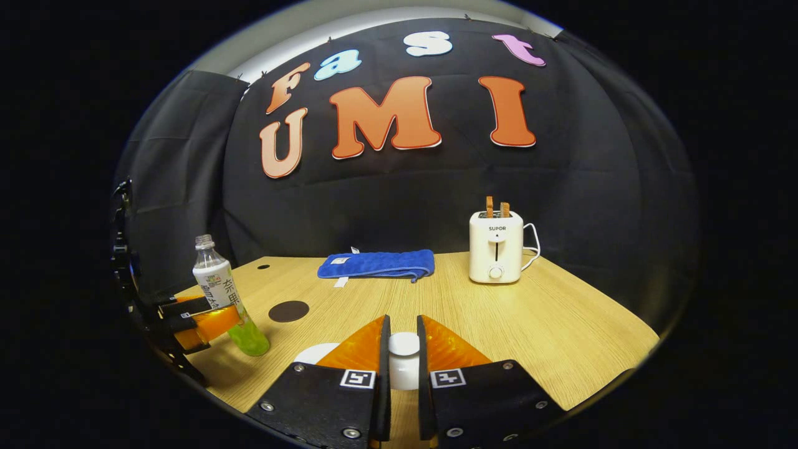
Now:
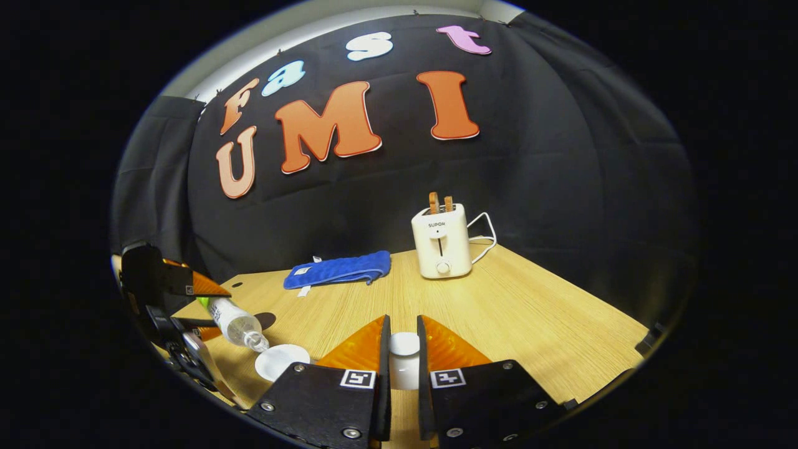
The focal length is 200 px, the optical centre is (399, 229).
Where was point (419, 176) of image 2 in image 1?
[473, 178]
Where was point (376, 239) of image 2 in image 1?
[420, 237]
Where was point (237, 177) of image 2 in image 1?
[280, 157]
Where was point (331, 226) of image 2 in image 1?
[377, 218]
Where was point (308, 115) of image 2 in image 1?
[366, 103]
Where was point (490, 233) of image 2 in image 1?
[534, 244]
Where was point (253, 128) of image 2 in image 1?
[304, 110]
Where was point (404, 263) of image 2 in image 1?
[448, 264]
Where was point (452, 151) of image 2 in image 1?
[508, 157]
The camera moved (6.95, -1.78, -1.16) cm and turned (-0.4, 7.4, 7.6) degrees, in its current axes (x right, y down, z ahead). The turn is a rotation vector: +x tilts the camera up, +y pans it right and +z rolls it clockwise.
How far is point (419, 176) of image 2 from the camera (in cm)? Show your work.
Match in image 1: (473, 178)
Lens distortion: too large to triangulate
Depth by eye ≈ 60.9 cm
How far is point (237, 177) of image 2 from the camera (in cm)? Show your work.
Match in image 1: (280, 157)
Lens distortion: too large to triangulate
Depth by eye ≈ 62.4 cm
